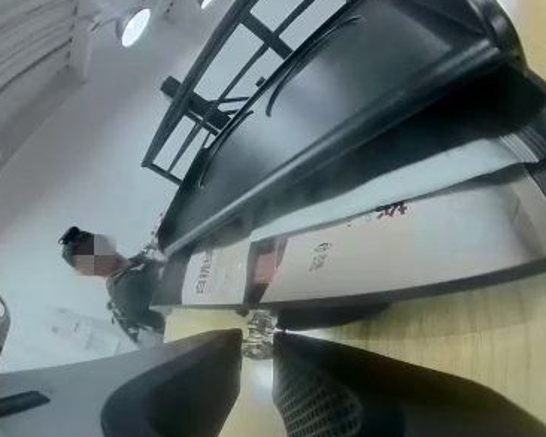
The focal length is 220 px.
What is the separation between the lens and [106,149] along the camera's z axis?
3.460 m

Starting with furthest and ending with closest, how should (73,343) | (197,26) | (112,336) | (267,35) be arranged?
1. (197,26)
2. (112,336)
3. (73,343)
4. (267,35)

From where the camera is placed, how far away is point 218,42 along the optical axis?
1.077m

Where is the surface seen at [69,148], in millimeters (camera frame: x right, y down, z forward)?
(-3504, -1250, 2958)

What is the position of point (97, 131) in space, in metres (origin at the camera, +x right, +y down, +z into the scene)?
(-3.261, -1.658, 3.391)

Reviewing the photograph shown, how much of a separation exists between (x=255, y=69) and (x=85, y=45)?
418.4 cm

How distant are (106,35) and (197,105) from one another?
3.685 meters

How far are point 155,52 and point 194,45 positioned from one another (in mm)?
1716

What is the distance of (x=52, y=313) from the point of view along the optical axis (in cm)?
213.6

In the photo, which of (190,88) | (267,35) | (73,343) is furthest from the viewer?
(73,343)

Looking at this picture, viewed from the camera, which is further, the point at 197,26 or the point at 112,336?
the point at 197,26

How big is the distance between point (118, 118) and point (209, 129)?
2.291 m

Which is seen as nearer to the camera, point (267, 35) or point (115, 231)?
point (267, 35)

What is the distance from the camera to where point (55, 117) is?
2.831 meters

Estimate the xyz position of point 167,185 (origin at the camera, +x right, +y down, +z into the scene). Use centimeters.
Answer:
(-208.3, -66.2, 417.8)

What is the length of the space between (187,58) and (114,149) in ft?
13.148

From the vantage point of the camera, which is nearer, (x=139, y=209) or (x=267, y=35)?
(x=267, y=35)

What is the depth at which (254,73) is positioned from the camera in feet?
18.202

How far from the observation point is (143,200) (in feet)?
12.349

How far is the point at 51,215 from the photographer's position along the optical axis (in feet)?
8.451

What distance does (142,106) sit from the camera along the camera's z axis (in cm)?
419.5

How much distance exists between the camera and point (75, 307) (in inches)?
98.88

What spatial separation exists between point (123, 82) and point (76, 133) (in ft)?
5.738
